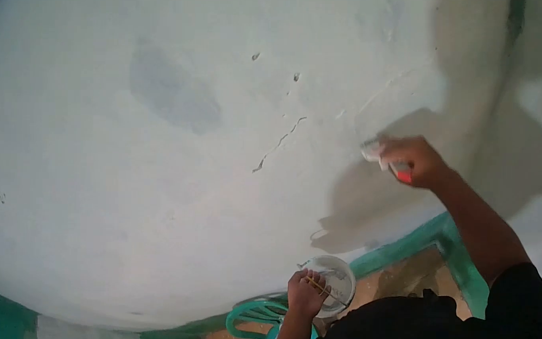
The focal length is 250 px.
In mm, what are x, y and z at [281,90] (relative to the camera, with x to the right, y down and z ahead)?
(12, -113, 336)

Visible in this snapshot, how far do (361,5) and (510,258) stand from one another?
0.443 m

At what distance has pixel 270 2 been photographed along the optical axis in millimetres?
240

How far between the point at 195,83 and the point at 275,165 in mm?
222

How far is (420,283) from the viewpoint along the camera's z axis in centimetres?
144.7

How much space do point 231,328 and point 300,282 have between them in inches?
40.48

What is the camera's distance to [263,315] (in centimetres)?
128.8

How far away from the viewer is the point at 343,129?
1.388 ft

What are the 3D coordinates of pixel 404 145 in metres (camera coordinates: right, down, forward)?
(0.210, -0.043, 0.348)

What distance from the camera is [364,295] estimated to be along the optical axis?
5.016ft

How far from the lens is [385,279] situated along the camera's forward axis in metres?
1.723

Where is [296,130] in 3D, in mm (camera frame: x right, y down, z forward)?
(42, -64, 402)

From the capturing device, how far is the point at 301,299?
463 mm

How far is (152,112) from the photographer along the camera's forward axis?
30.1 centimetres

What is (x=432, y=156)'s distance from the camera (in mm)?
323
